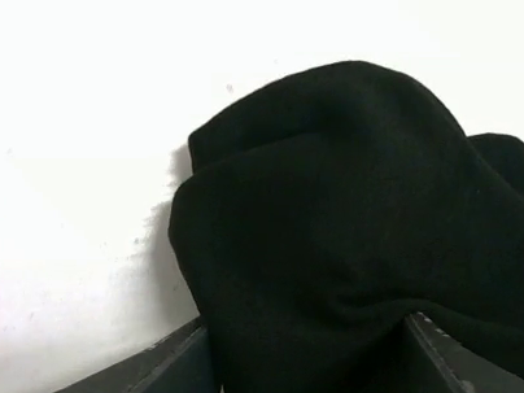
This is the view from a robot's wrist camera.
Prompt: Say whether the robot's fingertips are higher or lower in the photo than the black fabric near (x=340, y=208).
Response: The robot's fingertips are lower in the photo.

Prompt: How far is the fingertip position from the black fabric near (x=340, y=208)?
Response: From the end effector fingertips to the black fabric near (x=340, y=208) it is 3.7 centimeters.

